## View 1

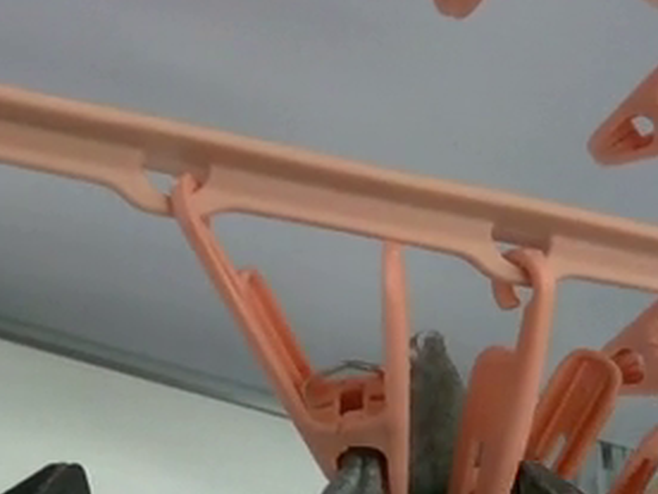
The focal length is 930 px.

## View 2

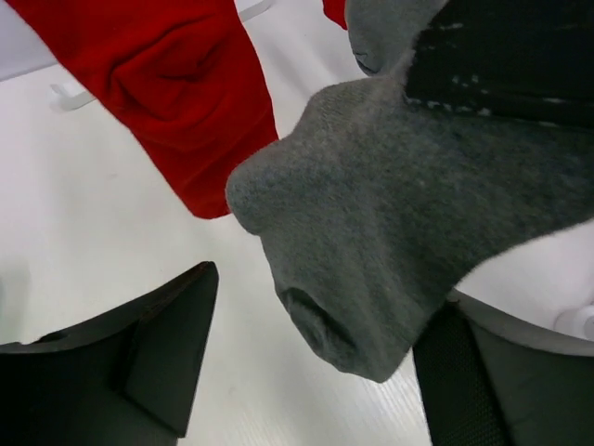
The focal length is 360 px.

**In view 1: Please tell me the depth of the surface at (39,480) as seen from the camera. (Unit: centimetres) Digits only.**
13.3

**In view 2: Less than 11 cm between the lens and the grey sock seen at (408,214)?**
yes

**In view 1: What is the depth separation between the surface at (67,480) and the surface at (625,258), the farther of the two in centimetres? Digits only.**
3.7

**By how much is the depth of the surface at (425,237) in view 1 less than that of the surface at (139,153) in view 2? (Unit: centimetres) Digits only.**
29.5

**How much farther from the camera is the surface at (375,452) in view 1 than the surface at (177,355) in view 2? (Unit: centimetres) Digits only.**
6.6

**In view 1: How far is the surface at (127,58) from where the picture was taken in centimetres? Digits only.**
49.6

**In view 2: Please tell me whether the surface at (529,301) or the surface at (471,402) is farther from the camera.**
surface at (529,301)

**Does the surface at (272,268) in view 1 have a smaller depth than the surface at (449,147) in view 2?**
no

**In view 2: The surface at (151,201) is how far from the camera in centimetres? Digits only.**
42.4

